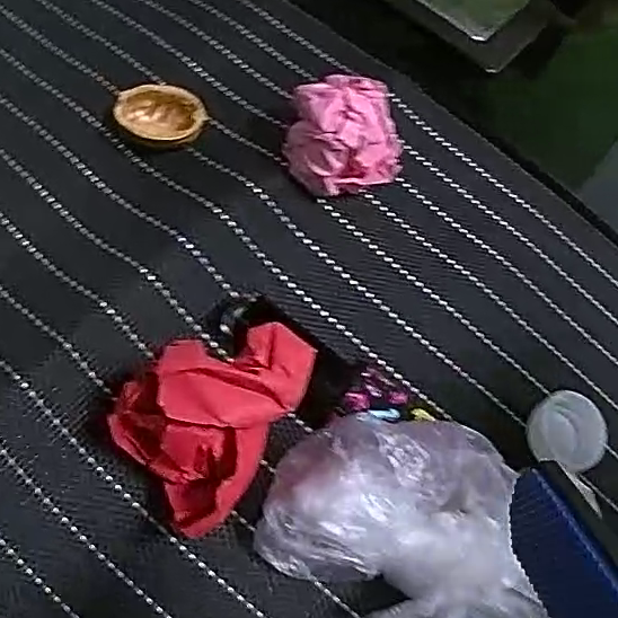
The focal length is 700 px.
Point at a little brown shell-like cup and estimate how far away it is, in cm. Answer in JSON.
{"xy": [159, 111], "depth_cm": 28.3}
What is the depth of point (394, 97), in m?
0.328
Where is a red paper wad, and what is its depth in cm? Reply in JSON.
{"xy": [208, 417], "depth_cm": 19.0}
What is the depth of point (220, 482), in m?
0.193
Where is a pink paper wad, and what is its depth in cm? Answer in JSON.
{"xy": [343, 133], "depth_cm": 25.8}
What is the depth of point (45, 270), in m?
0.250
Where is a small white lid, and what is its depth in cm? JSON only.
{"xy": [565, 423], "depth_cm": 24.2}
